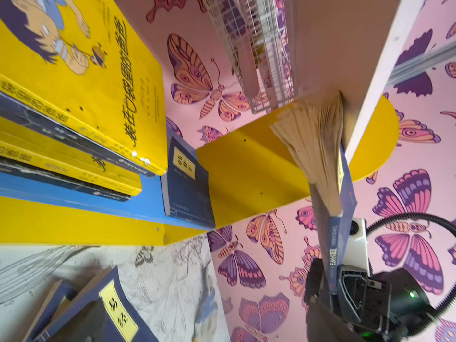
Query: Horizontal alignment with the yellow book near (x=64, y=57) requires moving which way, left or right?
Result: left
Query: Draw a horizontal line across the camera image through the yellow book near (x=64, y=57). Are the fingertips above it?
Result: no
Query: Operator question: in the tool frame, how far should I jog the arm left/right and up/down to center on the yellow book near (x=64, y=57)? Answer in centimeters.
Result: left: 9.6 centimeters; up: 9.7 centimeters
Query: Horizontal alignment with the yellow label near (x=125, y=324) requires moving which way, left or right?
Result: left
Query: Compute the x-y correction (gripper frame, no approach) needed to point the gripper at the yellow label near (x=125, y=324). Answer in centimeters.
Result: left: 12.3 centimeters; down: 24.5 centimeters
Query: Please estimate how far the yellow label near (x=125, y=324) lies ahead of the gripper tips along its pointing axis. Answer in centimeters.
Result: 15.9 centimeters
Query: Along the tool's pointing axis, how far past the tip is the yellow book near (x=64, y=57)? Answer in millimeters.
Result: 115 millimeters
